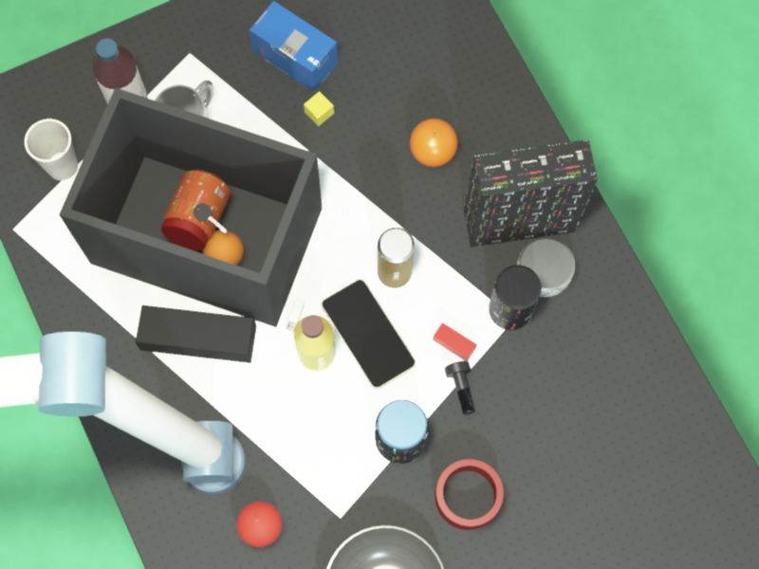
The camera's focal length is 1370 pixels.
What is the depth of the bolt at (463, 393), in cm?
199.0
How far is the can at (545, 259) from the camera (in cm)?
204.3
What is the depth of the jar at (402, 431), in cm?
189.7
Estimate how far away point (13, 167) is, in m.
2.115
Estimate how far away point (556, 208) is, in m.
1.967
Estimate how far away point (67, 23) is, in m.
3.141
